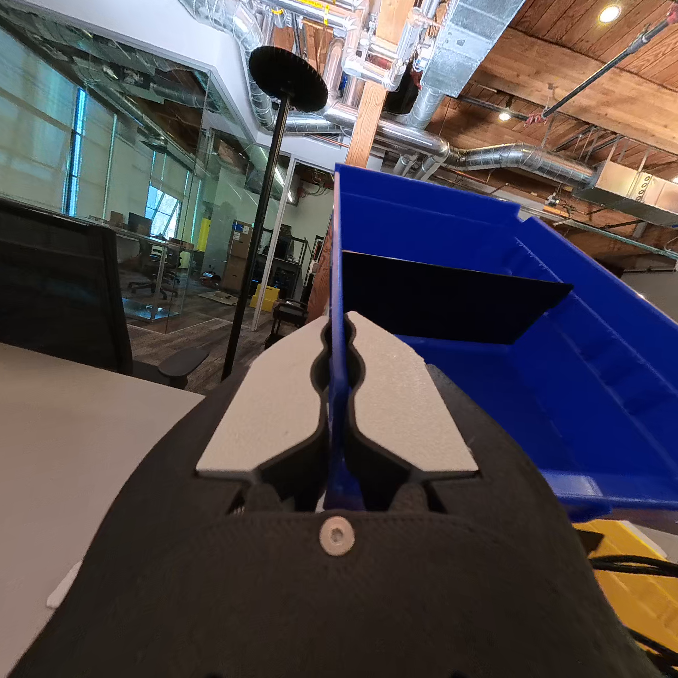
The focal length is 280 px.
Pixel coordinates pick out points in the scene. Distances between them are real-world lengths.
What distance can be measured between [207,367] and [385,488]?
2664mm

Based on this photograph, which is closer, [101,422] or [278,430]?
[278,430]

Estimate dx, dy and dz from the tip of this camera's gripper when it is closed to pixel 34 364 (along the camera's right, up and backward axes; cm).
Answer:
(-62.3, -6.3, -44.0)

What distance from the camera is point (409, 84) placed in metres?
2.784

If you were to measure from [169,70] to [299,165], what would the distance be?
72.14 inches

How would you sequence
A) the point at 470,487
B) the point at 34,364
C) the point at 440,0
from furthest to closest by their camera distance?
the point at 440,0 > the point at 34,364 > the point at 470,487

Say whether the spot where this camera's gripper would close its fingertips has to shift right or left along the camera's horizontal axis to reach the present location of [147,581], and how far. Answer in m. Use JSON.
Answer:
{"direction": "left", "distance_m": 0.030}

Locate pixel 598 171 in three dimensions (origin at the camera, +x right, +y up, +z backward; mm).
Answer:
(2636, 1697, -2886)

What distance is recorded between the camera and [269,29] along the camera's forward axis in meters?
2.695

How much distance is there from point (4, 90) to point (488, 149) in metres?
5.854

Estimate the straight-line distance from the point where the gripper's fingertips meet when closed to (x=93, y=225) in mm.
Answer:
717

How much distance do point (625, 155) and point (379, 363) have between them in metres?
5.041

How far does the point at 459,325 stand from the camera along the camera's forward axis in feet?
0.844

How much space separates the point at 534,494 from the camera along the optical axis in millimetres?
59

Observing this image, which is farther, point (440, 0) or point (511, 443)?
point (440, 0)

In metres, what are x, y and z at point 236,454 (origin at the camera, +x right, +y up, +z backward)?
(-0.024, -0.027, -0.066)

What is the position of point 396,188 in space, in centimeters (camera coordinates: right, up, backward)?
(6.0, 15.9, -30.1)

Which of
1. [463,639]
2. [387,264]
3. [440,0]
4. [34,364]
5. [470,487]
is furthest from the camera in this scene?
[440,0]

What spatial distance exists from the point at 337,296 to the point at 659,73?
4.241 m

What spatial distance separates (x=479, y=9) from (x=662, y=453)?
238.9 centimetres

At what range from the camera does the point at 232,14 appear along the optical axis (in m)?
2.132

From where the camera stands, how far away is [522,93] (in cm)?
258.0

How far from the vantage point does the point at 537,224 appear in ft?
0.932

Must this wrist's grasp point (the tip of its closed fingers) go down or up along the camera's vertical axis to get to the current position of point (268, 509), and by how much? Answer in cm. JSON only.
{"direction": "down", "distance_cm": 4.4}

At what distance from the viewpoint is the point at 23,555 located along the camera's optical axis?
0.273 meters

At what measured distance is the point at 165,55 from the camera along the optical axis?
243.5 cm
